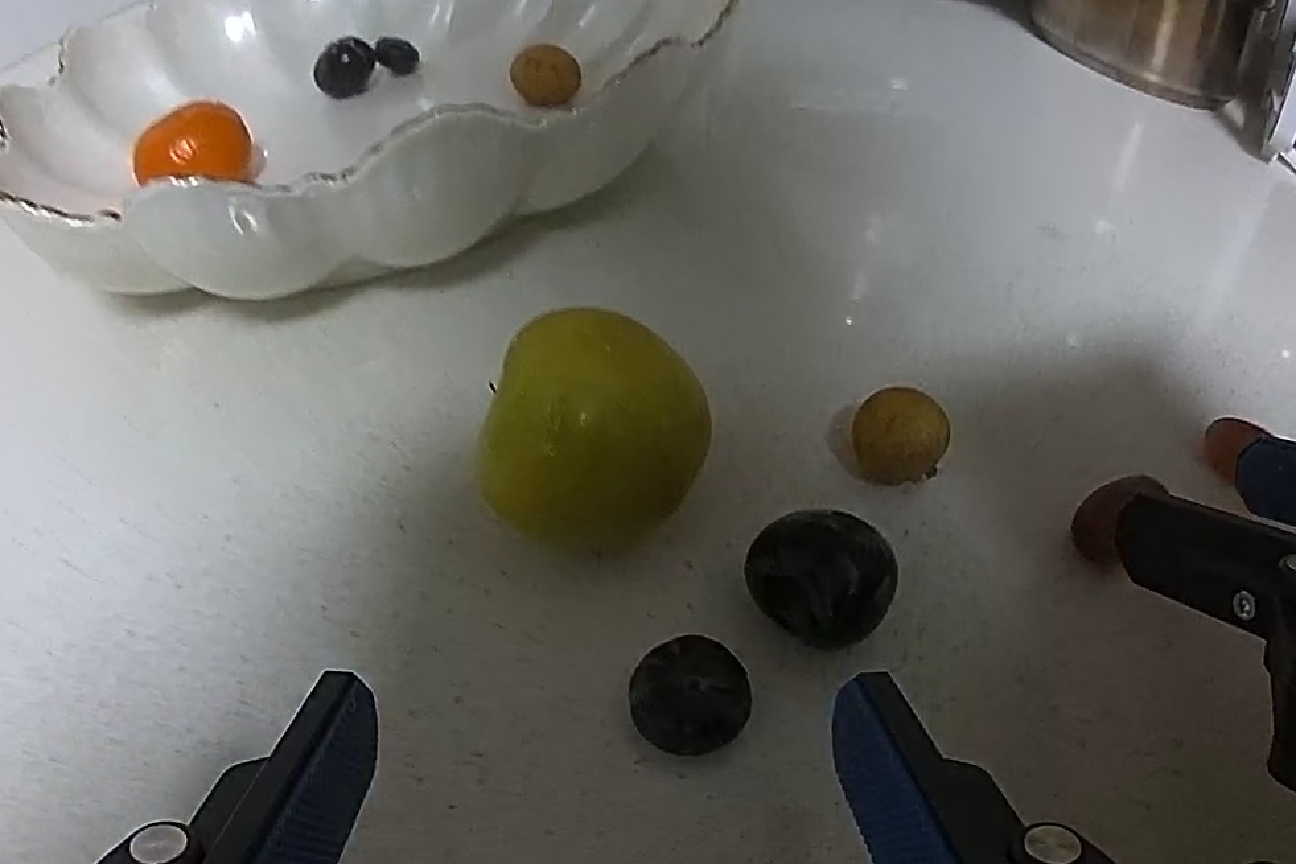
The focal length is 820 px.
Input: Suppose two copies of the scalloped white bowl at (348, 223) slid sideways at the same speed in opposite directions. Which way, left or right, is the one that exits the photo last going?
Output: Right.
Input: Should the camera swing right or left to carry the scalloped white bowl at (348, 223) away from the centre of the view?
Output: Right.
